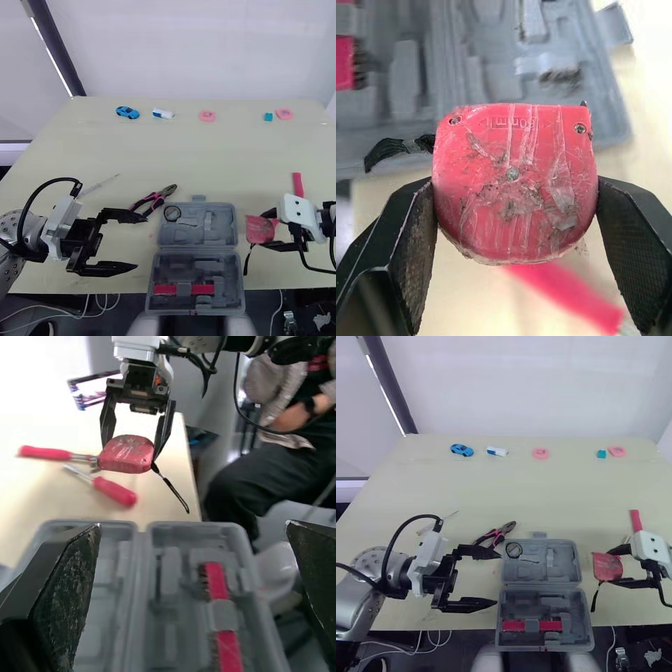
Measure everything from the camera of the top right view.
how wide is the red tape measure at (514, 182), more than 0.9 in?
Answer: yes
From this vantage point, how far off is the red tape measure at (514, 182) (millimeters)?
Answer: Somewhere near 87 mm.
